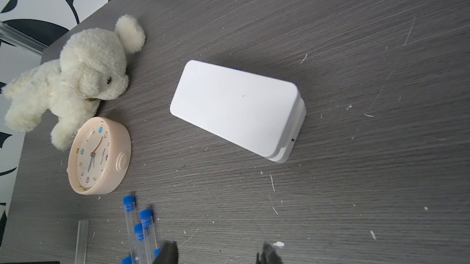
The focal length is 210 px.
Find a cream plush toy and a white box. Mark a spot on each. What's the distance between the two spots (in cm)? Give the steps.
Cream plush toy: pixel (67, 84), depth ~ 31.0 cm
White box: pixel (250, 108), depth ~ 19.8 cm
Offset in the image plane ~ 26.1 cm
Depth offset = 31.0 - 19.8 = 11.2 cm
Total distance = sqrt(offset in the image plane**2 + depth offset**2) = sqrt(26.1**2 + 11.2**2) = 28.4 cm
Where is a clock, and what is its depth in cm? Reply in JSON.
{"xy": [100, 149], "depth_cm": 34.8}
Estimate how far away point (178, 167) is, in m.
0.299
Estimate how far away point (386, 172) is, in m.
0.179
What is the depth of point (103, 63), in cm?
33.2
